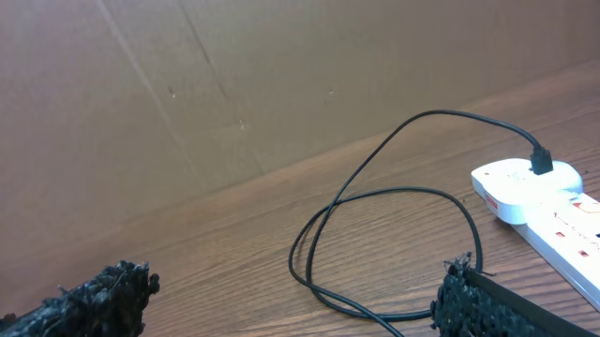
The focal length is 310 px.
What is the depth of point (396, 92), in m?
0.577
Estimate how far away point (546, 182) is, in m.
0.257
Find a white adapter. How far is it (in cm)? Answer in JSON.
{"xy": [540, 202], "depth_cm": 25.6}
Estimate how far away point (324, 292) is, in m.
0.308
